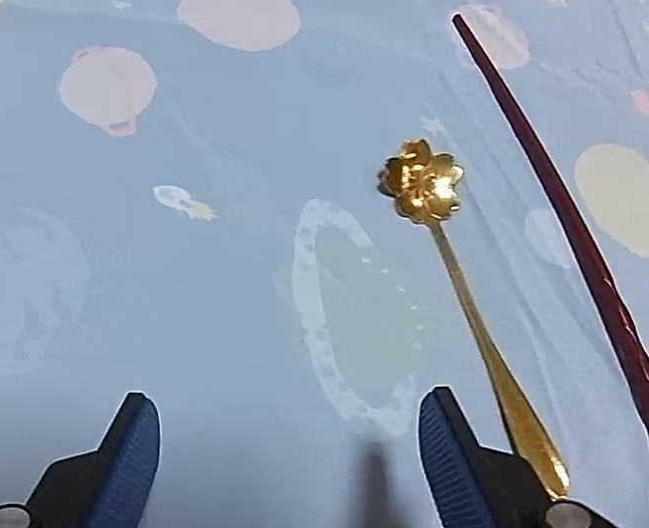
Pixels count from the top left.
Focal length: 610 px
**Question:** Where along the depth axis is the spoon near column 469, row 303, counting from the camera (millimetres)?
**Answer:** 181

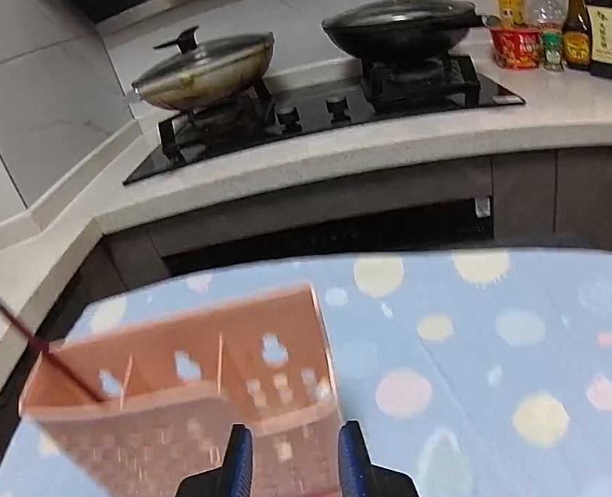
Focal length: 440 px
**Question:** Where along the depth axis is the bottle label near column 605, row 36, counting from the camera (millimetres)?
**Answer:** 755

